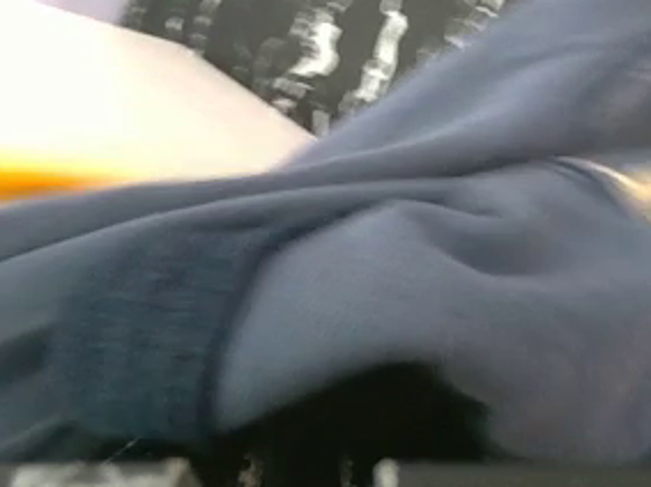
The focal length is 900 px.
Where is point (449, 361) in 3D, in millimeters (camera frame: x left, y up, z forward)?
(-12, -12, 91)

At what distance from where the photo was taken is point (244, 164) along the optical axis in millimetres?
453

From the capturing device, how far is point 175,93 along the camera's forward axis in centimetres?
52.4

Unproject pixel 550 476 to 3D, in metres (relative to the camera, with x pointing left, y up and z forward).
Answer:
(-0.009, -0.009, 0.035)

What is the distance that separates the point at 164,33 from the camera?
0.67m

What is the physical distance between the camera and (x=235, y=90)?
22.80 inches

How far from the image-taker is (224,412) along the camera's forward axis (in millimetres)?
84

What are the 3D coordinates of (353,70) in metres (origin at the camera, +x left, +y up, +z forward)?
(-0.016, 0.101, 0.520)

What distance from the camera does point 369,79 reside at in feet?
1.67

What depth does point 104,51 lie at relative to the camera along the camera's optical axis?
1.796 ft

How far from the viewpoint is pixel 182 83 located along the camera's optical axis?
0.54 metres

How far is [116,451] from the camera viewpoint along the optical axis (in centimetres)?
8.5
